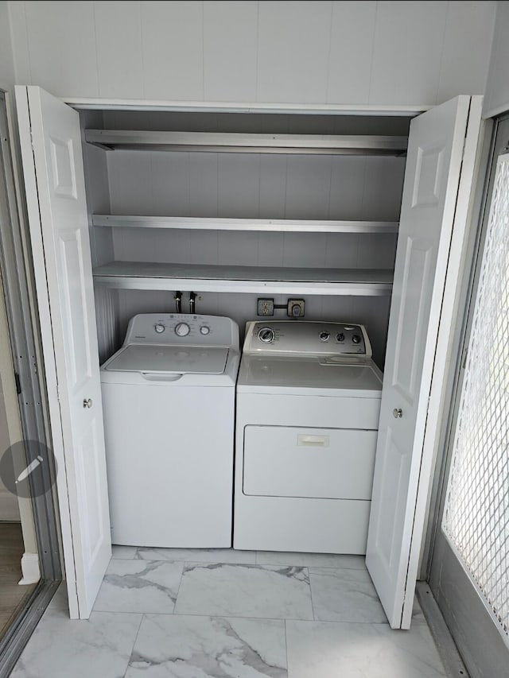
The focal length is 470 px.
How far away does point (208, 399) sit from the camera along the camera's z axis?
1999 millimetres

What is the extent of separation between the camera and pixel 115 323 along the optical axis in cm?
249

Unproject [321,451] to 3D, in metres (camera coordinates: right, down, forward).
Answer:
(0.29, 0.49, 2.05)

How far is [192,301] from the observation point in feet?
8.07

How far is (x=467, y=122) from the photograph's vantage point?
1.31 metres

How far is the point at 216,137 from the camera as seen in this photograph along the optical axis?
6.22 ft

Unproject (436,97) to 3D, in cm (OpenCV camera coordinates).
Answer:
(58, -78, 152)

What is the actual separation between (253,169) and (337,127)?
17.5 inches

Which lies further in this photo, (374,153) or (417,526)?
(374,153)

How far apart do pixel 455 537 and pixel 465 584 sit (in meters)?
0.18

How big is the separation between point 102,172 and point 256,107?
106 cm

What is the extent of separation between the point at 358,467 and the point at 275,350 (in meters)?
0.68

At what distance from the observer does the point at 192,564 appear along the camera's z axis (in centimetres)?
214

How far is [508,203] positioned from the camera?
1.50m

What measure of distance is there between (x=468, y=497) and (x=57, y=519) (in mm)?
1617

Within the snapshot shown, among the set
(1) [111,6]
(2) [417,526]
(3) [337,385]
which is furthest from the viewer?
(3) [337,385]

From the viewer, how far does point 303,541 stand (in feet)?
7.11

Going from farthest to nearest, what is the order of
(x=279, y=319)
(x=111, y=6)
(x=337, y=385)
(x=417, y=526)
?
(x=279, y=319), (x=337, y=385), (x=417, y=526), (x=111, y=6)

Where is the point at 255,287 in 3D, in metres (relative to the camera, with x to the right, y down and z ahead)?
(0.01, -0.22, 2.04)

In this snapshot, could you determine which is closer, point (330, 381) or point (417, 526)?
point (417, 526)

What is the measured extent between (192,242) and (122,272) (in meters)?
0.48

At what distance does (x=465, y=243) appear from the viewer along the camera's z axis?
5.64 ft
